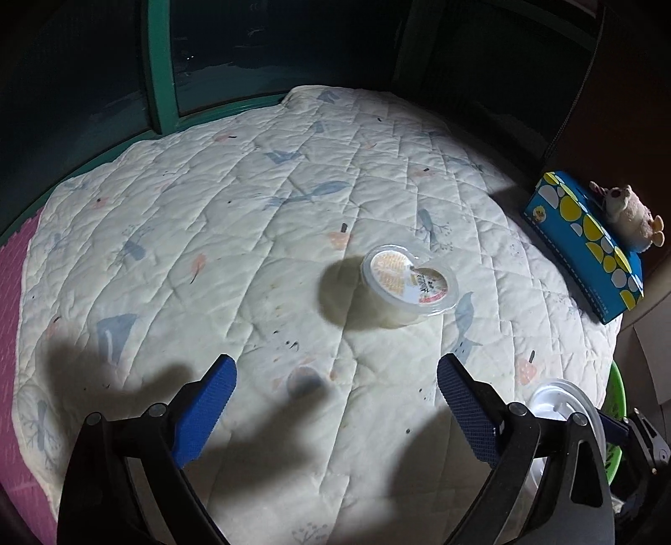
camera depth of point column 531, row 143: 40.1 cm
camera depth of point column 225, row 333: 16.8 cm
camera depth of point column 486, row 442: 6.2 cm
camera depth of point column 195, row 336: 16.3 cm
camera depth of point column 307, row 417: 14.5 cm
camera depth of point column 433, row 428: 14.7 cm
